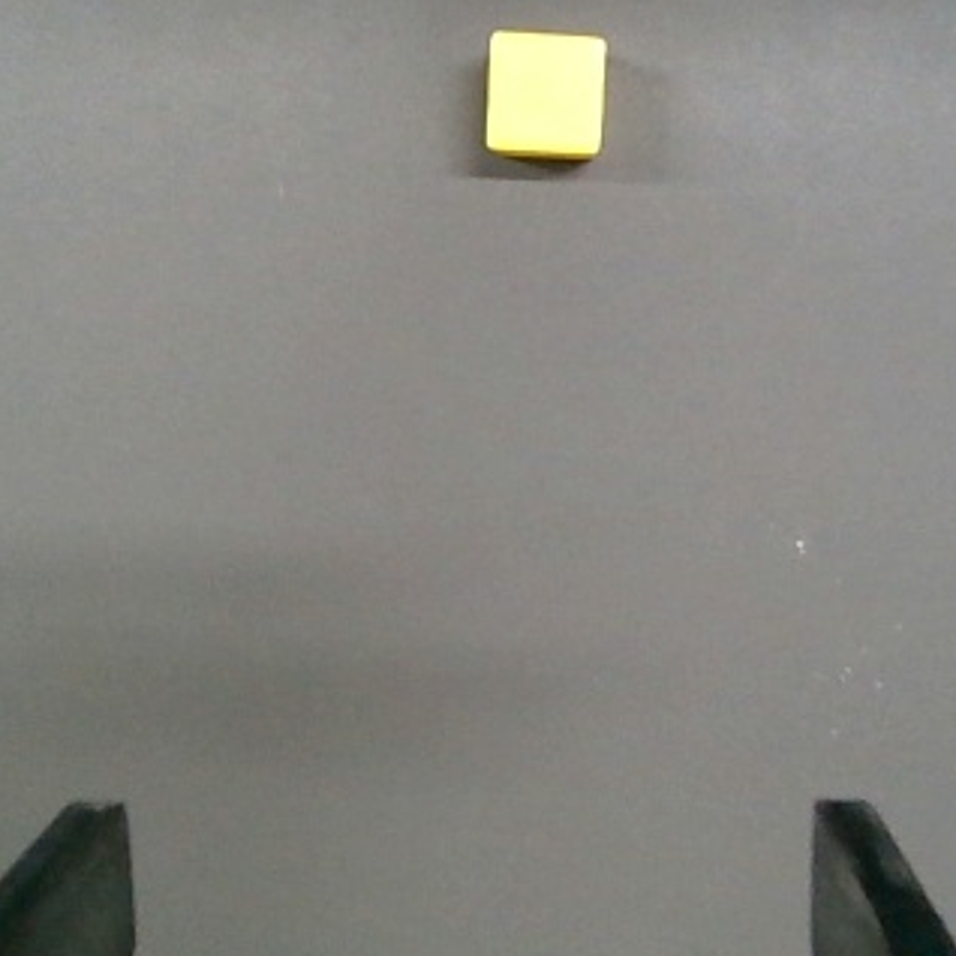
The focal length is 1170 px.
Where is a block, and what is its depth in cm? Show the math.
Pixel: (551, 94)
Opposite edges: (545, 31), (545, 163)
Span in the image = 163 - 31 = 132 px
Actual span ≈ 5.6 cm
Depth = focal length · actual span / span in the image = 1170 · 5.6 / 132 = 49.6 cm
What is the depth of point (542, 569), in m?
0.592
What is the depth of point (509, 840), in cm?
61.8
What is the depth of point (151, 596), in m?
0.602
